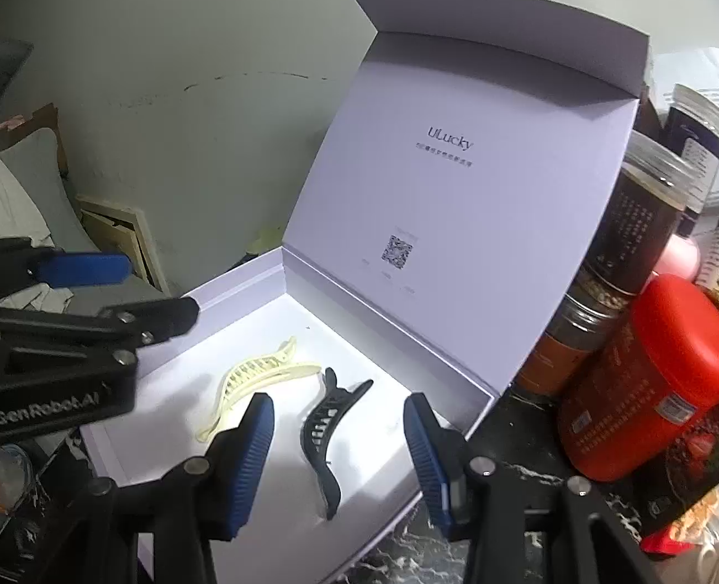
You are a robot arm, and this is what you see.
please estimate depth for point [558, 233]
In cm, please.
17.6

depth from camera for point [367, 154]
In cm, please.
25.1

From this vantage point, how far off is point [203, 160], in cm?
49.5

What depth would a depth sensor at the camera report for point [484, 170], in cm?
20.1

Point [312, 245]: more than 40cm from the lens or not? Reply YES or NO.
NO.

